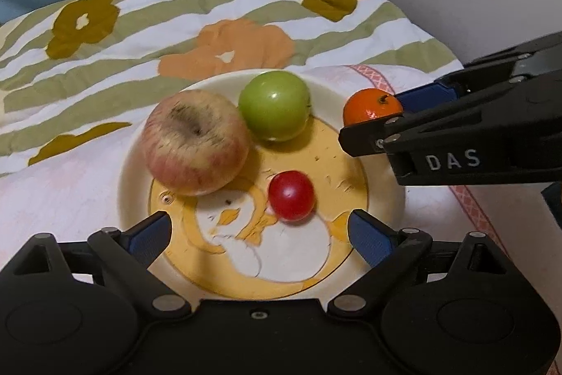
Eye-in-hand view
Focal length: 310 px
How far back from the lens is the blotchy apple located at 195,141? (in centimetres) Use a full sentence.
The depth of the blotchy apple located at 195,141 is 18 centimetres.
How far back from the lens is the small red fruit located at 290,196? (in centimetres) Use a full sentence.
The depth of the small red fruit located at 290,196 is 19 centimetres.
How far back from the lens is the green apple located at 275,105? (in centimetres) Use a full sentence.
The depth of the green apple located at 275,105 is 21 centimetres.
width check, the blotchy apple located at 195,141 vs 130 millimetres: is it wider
No
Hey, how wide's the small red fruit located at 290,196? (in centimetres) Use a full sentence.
The breadth of the small red fruit located at 290,196 is about 3 centimetres.
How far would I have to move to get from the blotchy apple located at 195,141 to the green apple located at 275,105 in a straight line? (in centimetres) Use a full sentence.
The green apple located at 275,105 lies at a distance from the blotchy apple located at 195,141 of about 7 centimetres.
